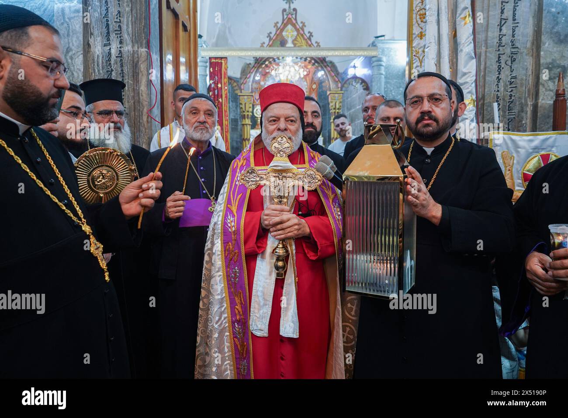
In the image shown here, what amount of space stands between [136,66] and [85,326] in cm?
414

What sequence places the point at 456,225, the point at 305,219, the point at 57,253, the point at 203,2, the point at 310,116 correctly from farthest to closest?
the point at 203,2, the point at 310,116, the point at 305,219, the point at 456,225, the point at 57,253

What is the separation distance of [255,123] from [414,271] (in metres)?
14.6

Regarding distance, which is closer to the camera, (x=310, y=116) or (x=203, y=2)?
(x=310, y=116)

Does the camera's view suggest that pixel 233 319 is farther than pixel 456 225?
Yes

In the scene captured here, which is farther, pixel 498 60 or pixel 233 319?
pixel 498 60

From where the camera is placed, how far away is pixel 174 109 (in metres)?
6.18

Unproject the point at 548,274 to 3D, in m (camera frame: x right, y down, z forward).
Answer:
(1.22, 0.30, 1.87)

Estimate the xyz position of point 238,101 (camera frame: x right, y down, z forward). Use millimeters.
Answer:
(-1794, -4255, 16172)

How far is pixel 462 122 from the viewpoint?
16.4 feet

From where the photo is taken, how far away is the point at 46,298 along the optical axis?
5.30 feet

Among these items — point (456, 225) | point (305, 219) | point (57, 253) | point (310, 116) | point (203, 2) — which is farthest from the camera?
point (203, 2)

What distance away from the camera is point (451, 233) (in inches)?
85.7

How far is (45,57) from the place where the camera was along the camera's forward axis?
5.50 feet

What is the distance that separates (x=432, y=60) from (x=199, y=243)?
4053 mm

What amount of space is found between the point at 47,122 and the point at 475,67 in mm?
4911

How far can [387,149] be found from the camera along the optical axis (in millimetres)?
1946

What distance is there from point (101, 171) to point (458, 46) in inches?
184

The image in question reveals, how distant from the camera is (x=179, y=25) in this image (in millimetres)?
6711

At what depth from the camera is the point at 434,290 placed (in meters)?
2.35

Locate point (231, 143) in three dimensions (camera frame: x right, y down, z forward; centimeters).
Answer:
(-208, -260, 1625)

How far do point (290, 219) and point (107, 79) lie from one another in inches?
94.6

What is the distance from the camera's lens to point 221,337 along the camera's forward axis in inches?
104
